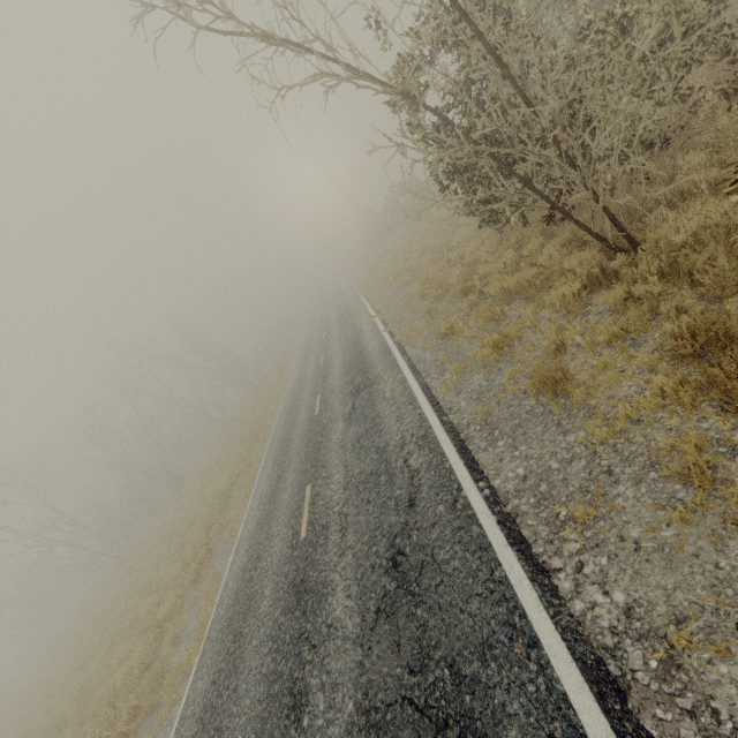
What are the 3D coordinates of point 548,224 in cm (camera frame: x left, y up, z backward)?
(-359, 289, -738)

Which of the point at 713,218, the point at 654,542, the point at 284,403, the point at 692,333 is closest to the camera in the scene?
the point at 654,542

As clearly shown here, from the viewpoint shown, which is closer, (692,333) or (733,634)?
(733,634)

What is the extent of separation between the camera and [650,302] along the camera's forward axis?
4.80m

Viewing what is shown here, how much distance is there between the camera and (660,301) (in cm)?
480

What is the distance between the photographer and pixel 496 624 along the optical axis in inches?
139

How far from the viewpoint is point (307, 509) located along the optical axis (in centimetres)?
834

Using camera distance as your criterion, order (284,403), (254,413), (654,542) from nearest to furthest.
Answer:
(654,542)
(284,403)
(254,413)

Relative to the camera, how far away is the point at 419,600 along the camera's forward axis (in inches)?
171

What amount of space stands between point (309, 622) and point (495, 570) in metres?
3.26

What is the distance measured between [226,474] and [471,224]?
632 inches

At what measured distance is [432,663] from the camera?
3701 millimetres

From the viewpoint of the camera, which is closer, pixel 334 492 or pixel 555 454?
pixel 555 454

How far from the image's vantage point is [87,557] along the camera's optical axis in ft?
82.4

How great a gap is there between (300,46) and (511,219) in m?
4.89

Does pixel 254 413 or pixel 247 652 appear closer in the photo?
pixel 247 652

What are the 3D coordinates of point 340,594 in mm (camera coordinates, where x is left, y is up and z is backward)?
(418, -3334, -5457)

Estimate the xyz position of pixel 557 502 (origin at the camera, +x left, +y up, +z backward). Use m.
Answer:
(-2.08, -1.47, -4.08)

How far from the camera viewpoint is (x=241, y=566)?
9297 mm

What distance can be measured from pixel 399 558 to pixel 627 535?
2804mm

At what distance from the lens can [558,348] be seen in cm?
563

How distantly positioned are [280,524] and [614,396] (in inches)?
302

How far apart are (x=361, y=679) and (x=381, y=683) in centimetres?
33
